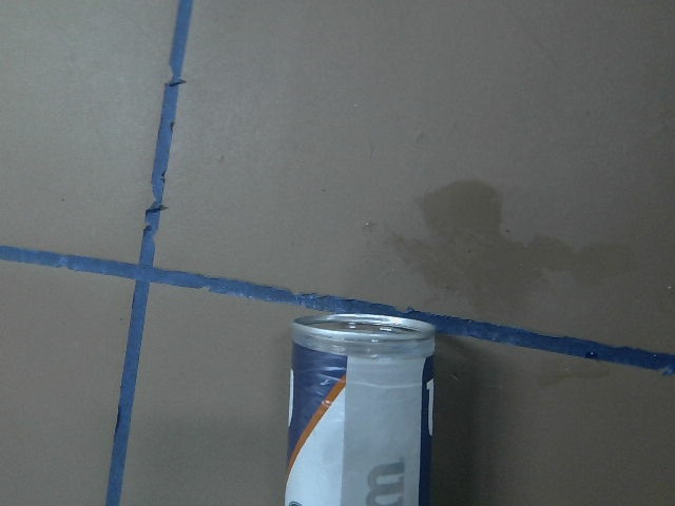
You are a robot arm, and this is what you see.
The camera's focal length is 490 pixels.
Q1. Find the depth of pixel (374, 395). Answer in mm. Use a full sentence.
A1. Pixel (374, 395) sits 216 mm from the camera.

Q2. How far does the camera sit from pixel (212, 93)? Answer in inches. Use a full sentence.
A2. The z-distance from the camera to pixel (212, 93) is 12.4 in.

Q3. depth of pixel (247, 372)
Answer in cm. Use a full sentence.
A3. Relative to the camera, pixel (247, 372) sits at a depth of 30.4 cm.

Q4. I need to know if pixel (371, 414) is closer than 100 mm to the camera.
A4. No.

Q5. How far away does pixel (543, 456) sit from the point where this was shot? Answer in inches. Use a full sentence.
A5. The distance between the lens and pixel (543, 456) is 10.6 in.

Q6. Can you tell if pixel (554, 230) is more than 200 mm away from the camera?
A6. Yes.

